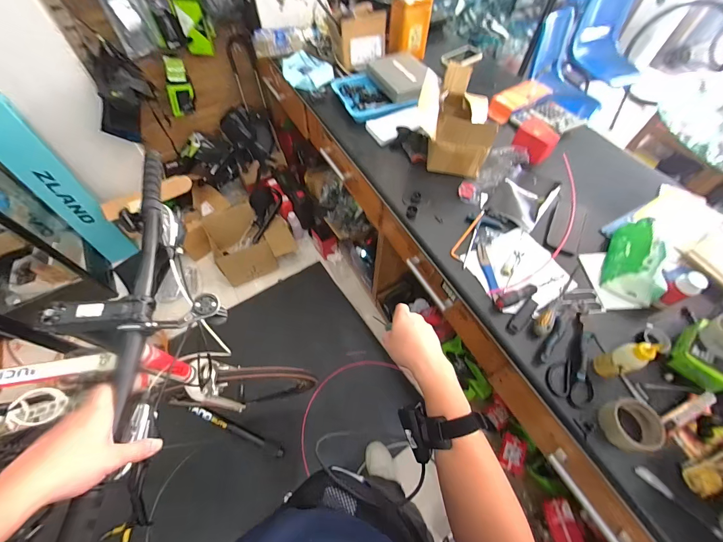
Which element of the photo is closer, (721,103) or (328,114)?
(328,114)

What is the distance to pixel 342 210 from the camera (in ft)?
4.898

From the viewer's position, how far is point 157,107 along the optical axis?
1456mm

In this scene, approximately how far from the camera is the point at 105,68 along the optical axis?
1.296 metres

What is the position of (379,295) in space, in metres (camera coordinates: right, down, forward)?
(0.084, 0.114, 1.486)

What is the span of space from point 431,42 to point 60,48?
1519 millimetres

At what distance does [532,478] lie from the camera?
3.949 ft

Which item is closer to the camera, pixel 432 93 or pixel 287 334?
pixel 432 93

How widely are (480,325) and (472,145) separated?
46.9 centimetres

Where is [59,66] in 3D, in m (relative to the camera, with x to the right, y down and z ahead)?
(-1.197, -0.812, 1.244)

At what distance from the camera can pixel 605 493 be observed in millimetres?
611

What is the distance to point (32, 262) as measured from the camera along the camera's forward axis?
55.33 inches

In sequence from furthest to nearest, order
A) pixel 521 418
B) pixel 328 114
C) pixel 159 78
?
pixel 159 78 → pixel 328 114 → pixel 521 418

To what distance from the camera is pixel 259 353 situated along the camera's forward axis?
1574 mm

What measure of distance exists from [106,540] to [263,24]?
209.9 cm

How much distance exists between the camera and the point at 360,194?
43.62 inches

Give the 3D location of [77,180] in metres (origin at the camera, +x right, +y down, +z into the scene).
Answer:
(-1.344, -0.429, 1.483)

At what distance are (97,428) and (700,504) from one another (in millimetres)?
937

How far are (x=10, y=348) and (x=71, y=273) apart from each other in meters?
0.475

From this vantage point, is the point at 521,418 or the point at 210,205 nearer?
the point at 521,418

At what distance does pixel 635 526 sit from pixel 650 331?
0.371 m

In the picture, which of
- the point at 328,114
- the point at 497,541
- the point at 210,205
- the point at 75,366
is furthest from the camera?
the point at 210,205

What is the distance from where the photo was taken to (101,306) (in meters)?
0.428
